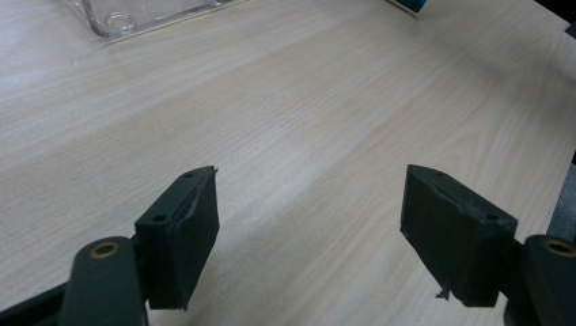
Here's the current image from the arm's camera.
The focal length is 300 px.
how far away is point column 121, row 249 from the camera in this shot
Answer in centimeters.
6.3 centimeters.
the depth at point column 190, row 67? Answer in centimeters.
16.9 centimeters.
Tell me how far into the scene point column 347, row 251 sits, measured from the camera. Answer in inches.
5.3 inches.
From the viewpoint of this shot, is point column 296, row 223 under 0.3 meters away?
Yes.
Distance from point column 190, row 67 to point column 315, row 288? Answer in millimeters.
135 millimeters.
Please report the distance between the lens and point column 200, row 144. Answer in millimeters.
144 millimeters.
